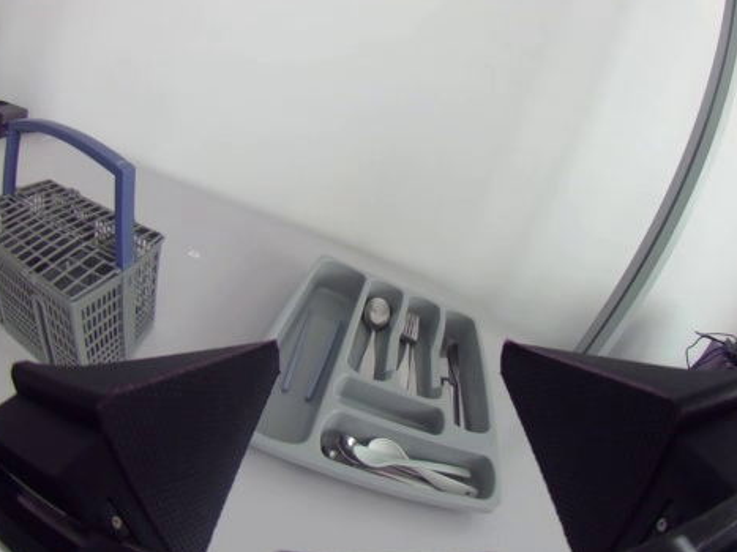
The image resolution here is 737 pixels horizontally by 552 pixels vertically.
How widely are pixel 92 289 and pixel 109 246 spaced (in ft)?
0.212

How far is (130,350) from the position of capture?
12.17 inches

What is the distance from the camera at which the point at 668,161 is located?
672 mm

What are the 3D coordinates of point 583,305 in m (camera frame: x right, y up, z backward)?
(0.592, -0.088, -0.868)

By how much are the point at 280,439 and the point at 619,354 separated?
108.8 cm

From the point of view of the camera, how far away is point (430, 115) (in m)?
0.690

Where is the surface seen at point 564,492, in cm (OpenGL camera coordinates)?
(4.3, -5.0, -6.2)

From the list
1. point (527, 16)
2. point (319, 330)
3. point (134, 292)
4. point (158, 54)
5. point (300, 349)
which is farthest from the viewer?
point (158, 54)

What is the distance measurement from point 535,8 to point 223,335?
2.820 feet

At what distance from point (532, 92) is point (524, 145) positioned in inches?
4.93

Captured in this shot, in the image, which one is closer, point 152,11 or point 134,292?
point 134,292

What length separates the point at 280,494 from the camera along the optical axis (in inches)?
10.56

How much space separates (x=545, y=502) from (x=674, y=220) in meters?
0.553

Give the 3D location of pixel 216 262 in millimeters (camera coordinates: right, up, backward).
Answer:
(-246, 19, -547)

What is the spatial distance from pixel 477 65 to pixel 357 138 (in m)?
0.303

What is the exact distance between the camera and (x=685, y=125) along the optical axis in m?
0.620

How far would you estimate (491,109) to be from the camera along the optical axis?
673 millimetres

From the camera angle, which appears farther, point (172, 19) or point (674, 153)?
point (674, 153)

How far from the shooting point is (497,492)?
300mm

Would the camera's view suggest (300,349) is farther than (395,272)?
No

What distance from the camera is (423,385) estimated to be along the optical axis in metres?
0.460

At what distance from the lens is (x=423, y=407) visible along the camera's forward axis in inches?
14.95

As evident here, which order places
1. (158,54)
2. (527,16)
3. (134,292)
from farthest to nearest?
(158,54), (527,16), (134,292)
